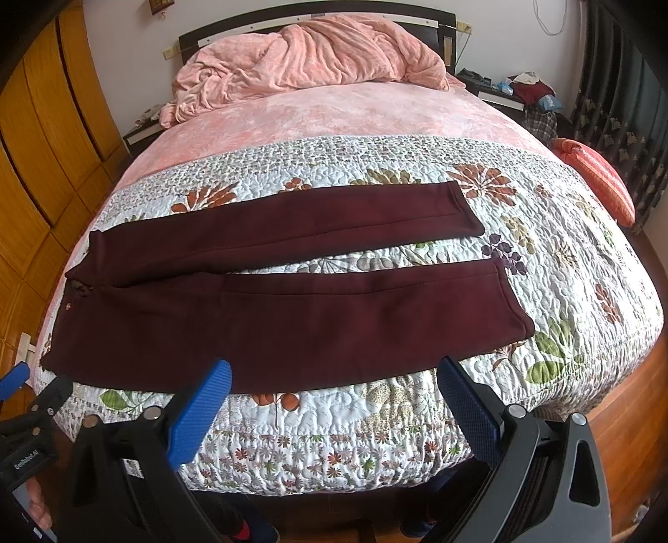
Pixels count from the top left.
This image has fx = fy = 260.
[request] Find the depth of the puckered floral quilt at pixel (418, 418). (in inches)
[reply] 8.9
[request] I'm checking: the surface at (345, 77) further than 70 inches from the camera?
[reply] nope
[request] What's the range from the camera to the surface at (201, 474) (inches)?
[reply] 7.9
